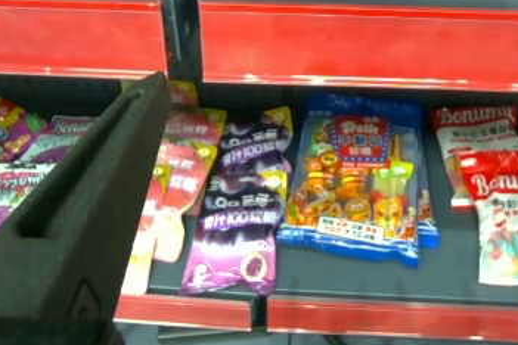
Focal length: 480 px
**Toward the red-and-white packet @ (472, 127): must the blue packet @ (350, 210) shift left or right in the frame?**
right

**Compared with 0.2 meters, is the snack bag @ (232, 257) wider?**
no

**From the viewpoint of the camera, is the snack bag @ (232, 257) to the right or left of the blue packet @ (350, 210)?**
left

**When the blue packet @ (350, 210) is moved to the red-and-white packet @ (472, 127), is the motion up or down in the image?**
up

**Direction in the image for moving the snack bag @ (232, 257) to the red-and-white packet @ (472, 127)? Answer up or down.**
up

